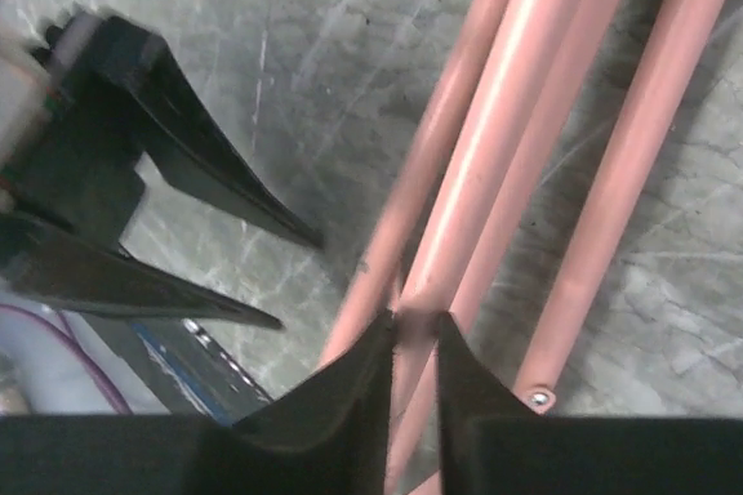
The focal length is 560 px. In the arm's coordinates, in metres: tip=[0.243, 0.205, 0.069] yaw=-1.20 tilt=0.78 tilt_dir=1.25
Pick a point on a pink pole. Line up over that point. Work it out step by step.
Pink pole: pixel (521, 179)
Spot straight below the gripper: (535, 243)
Error right in the image ~ 0.010 m, after correcting for the viewing angle (in raw pixels, the point is left of the landing spot)
Error up in the image ~ 0.032 m
Image right, in the arm's axes = (cos(yaw), sin(yaw)) = (cos(-1.20), sin(-1.20)) = (0.362, -0.932)
Image up, in the arm's axes = (-sin(yaw), cos(yaw)) = (0.932, 0.362)
Move = error right * image right + error up * image up = 0.010 * (0.362, -0.932) + 0.032 * (0.932, 0.362) = (0.033, 0.002) m
Target = tip + move = (0.243, 0.205) + (0.033, 0.002) = (0.276, 0.207) m
Length of the move = sqrt(0.033**2 + 0.002**2) = 0.033 m
Lined up before the move (within 0.02 m)? 0.033 >= 0.02, so no
